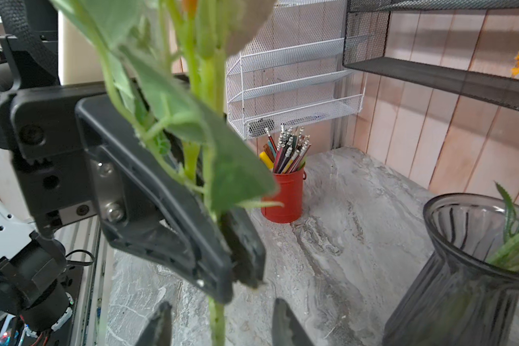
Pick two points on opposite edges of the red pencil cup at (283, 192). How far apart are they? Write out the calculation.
Physical size ≈ 11.0 cm
Endpoints: (280, 223), (285, 173)
Size in pixels = sqrt((285 - 280)^2 + (223 - 173)^2) = 50 px
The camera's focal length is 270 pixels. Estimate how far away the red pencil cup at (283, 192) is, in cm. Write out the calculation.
Depth = focal length * physical size / size in pixels = 270 * 11.0 / 50 = 59.4 cm
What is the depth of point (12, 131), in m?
0.108
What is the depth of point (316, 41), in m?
0.613
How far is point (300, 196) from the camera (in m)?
0.565
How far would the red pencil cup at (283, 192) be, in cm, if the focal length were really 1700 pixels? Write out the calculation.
Depth = focal length * physical size / size in pixels = 1700 * 11.0 / 50 = 374.0 cm
